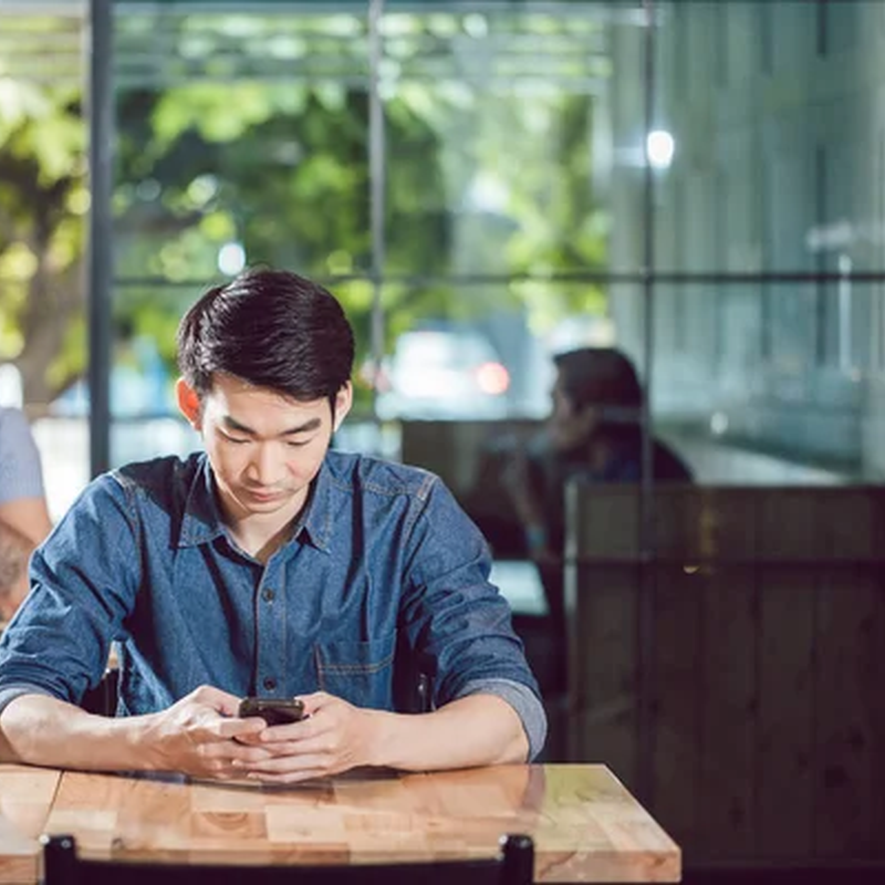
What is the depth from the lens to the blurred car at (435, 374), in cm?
532.4
